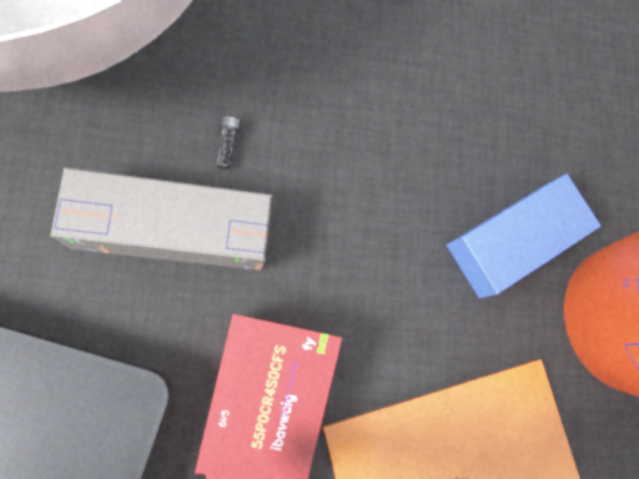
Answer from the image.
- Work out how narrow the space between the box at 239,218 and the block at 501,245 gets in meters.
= 0.083
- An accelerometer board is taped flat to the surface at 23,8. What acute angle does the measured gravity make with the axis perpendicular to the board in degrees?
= 0
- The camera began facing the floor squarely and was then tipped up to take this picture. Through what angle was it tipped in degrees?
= 15
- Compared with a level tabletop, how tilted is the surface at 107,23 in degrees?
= 86
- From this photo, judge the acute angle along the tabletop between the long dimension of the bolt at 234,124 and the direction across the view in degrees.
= 83
